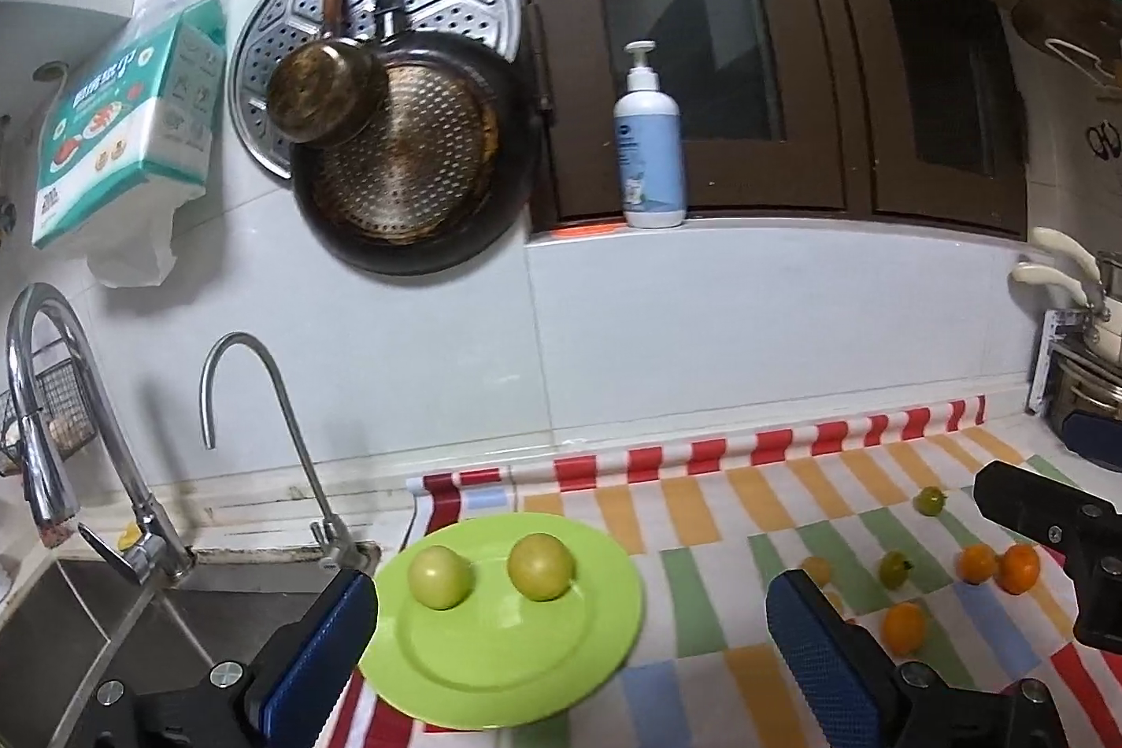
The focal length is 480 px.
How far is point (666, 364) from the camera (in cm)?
46.9
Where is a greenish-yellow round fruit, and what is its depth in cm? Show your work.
Pixel: (539, 564)
Endpoints: (540, 533), (540, 601)
Size in the image = 601 - 533 = 68 px
Physical size ≈ 5.1 cm
Distance = focal length · physical size / size in the image = 480 · 5.1 / 68 = 36.0 cm
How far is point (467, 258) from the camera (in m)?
0.404
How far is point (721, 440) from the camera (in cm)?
47.9
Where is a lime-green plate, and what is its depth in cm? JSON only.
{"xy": [496, 660], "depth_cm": 31.0}
